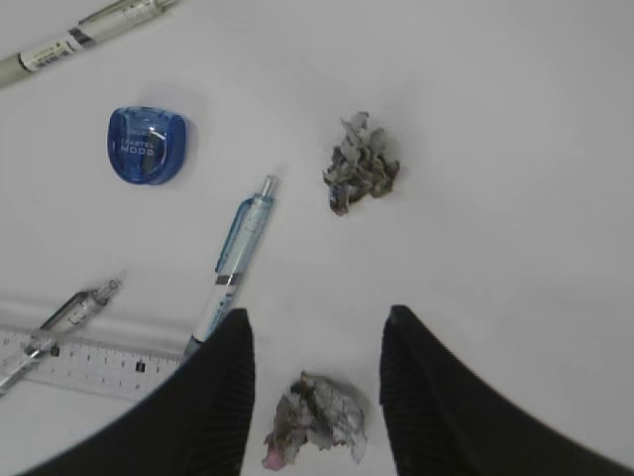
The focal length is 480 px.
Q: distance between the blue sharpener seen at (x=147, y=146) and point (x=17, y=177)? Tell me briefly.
It comes to 9.2 cm.
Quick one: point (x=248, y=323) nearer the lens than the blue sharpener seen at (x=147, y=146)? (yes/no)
Yes.
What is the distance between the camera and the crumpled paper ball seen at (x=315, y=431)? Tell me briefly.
24.3 cm from the camera.
